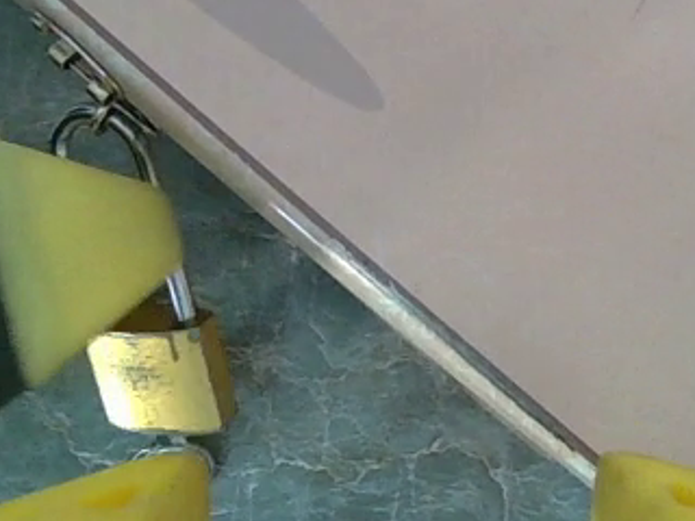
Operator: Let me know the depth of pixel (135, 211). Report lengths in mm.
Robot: 141 mm
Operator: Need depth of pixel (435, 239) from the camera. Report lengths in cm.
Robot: 12.9 cm
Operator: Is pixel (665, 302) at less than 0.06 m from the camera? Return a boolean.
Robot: false
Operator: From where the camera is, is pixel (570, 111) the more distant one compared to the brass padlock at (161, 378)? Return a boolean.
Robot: false
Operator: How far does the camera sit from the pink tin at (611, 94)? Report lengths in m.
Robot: 0.132 m
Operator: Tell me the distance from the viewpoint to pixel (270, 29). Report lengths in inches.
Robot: 5.3 in
